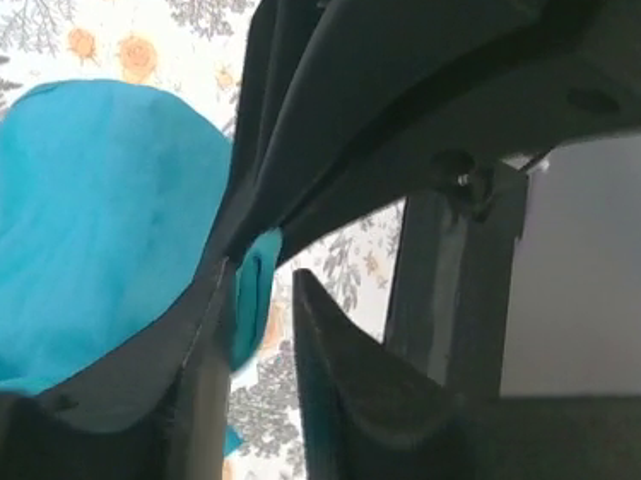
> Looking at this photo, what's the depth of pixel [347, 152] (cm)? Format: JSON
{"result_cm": 13.5}
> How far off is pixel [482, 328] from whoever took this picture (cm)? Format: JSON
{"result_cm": 58.4}
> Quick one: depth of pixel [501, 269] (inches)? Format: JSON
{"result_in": 23.8}
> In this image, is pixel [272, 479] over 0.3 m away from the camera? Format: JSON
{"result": true}
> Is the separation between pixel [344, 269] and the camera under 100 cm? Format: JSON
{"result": true}
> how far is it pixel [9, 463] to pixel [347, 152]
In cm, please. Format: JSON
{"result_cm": 10.9}
